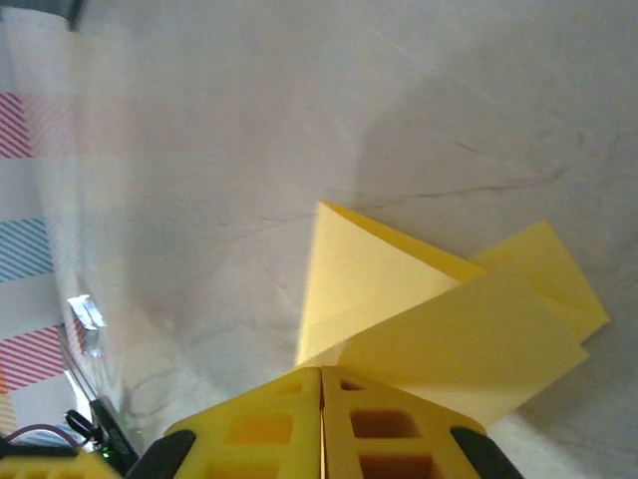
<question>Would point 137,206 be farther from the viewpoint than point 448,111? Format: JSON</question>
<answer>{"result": true}</answer>
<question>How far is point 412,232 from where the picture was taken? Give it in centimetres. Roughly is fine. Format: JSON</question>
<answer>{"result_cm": 10}</answer>
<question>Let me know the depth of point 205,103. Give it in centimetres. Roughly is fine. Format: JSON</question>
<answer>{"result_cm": 16}</answer>
